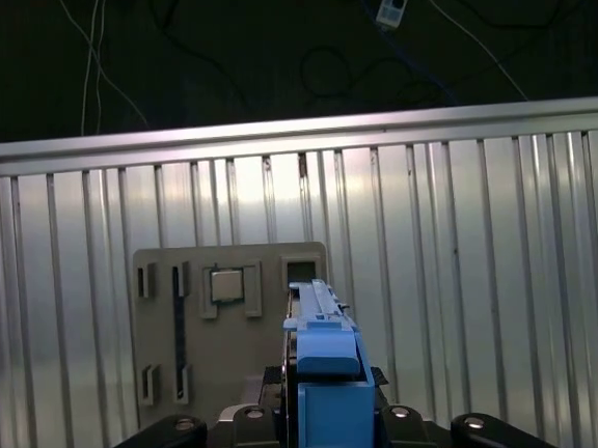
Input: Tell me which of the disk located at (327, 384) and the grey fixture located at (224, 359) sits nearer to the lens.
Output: The disk
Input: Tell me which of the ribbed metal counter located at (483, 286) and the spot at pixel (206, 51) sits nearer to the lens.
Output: The ribbed metal counter located at (483, 286)
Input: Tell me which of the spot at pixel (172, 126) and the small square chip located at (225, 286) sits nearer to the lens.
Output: The small square chip located at (225, 286)
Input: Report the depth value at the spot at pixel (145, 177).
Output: Approx. 45.3 centimetres
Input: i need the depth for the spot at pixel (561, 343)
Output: Approx. 45.9 centimetres
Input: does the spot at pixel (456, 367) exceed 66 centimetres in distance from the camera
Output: Nope
